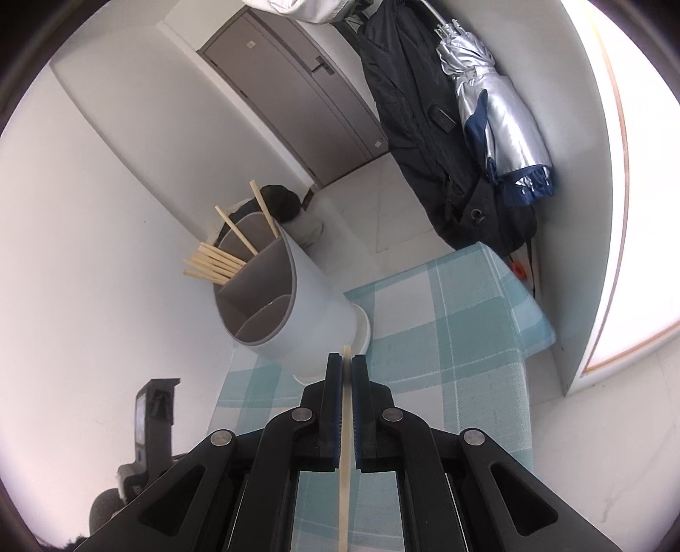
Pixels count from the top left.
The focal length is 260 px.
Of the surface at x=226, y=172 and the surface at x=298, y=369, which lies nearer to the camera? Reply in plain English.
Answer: The surface at x=298, y=369 is nearer.
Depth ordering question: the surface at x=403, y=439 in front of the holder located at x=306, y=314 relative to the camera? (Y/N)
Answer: Y
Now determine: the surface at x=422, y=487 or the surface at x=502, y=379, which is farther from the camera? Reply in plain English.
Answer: My answer is the surface at x=502, y=379.
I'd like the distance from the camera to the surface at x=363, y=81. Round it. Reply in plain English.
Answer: Close to 162 cm.
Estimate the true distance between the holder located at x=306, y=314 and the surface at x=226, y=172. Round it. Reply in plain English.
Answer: Straight line: 176 cm.
